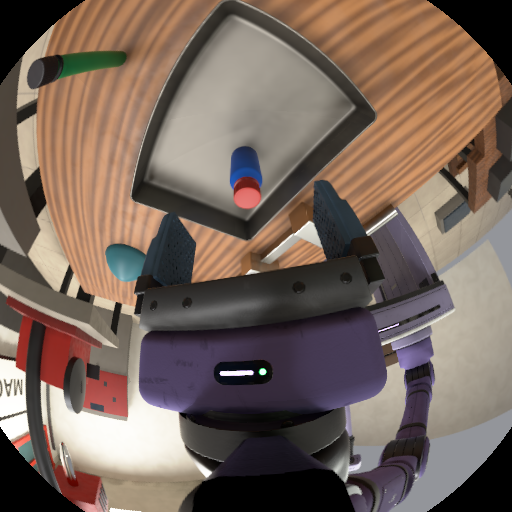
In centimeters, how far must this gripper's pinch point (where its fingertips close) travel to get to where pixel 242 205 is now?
3.5

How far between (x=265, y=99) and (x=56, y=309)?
104.2cm

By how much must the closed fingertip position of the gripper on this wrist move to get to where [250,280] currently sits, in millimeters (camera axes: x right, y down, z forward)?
(4, 38, -59)

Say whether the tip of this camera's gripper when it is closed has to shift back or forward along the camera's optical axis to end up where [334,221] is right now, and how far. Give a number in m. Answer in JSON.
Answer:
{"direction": "back", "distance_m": 0.041}

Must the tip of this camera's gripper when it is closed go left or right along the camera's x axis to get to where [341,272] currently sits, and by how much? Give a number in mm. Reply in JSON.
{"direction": "right", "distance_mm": 38}

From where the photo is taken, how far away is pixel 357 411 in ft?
11.482

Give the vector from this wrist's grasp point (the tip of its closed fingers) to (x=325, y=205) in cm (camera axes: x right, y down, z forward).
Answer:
(4.5, 0.1, -3.2)

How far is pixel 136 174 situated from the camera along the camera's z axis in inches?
6.36

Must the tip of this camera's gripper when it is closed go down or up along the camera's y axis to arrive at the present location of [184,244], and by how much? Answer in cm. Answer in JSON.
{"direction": "down", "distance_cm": 2.1}

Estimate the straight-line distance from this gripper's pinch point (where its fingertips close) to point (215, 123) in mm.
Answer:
127

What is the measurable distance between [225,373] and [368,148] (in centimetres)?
28.5

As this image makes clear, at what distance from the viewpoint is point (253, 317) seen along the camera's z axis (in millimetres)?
60

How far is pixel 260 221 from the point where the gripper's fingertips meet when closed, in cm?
13.3

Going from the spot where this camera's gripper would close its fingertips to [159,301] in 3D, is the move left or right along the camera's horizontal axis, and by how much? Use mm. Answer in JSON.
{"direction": "left", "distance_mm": 35}

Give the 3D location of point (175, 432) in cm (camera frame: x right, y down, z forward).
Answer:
(-183.0, 401.3, 255.4)

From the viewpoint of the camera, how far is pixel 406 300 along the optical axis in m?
0.509

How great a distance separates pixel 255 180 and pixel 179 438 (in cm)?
515.2

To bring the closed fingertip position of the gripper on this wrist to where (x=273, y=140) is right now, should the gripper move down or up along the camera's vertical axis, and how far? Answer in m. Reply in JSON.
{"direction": "up", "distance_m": 0.105}

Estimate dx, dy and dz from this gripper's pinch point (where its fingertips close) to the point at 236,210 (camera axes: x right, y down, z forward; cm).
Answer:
(-2.3, -4.0, 14.7)

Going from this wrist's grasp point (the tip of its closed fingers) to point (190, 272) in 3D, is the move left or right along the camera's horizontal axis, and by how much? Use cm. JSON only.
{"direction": "left", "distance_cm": 4.1}
